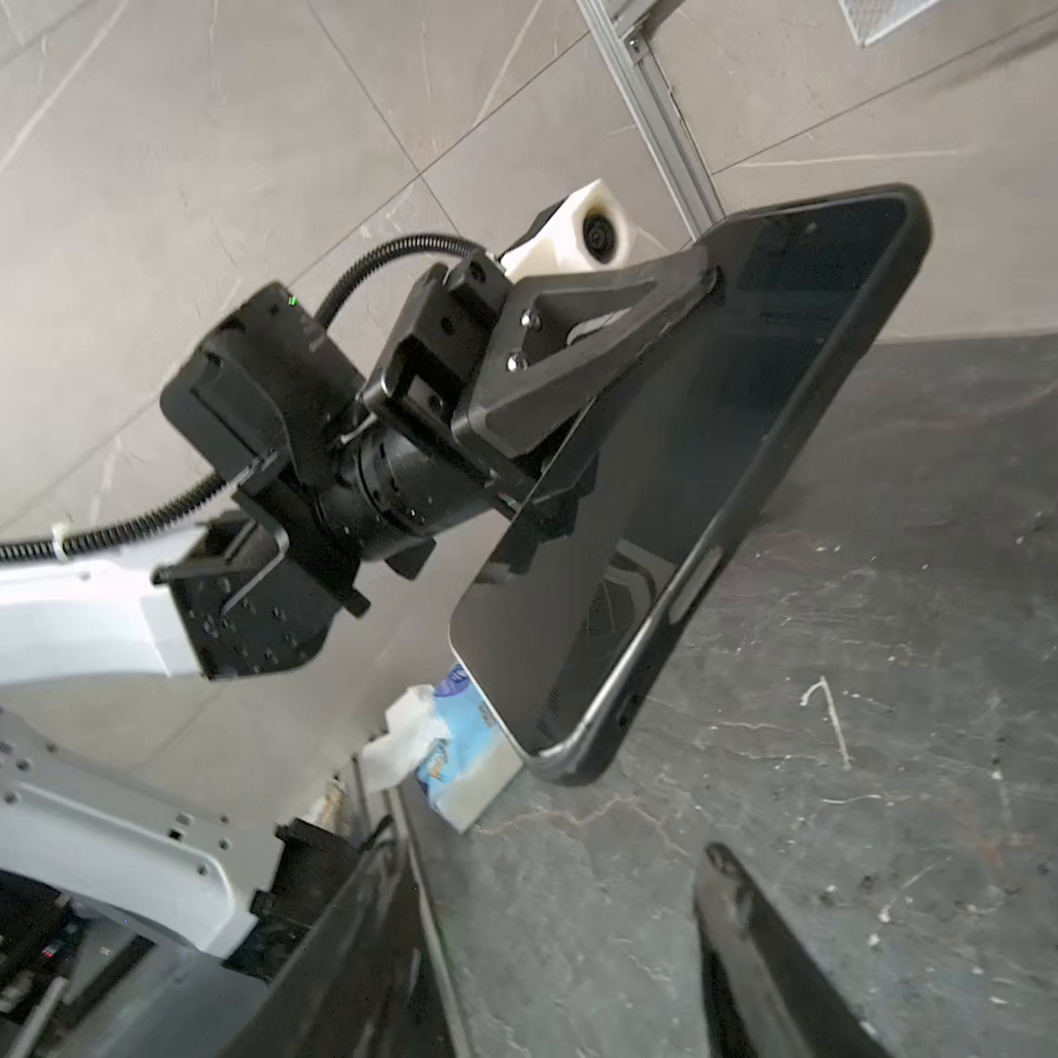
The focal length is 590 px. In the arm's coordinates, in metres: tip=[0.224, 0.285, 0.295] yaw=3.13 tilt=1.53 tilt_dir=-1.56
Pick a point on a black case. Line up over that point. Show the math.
Black case: at (796, 430)
Spot straight below the gripper: below the picture
Error right in the picture: about 0.066 m
Error up in the picture: about 0.061 m
Picture right, in the arm's axes = (cos(yaw), sin(yaw)) = (cos(3.13), sin(3.13)) = (-1.000, 0.012)
Picture up, in the arm's axes = (-sin(yaw), cos(yaw)) = (-0.012, -1.000)
Move = error right * picture right + error up * picture up = 0.066 * (-1.000, 0.012) + 0.061 * (-0.012, -1.000) = (-0.067, -0.060) m
Goal = tip + move = (0.224, 0.285) + (-0.067, -0.060) = (0.157, 0.225) m
Distance to move = sqrt((-0.067)^2 + (-0.060)^2) = 0.090 m
Lined up to begin with (within 0.02 m)? 0.090 >= 0.02, so no
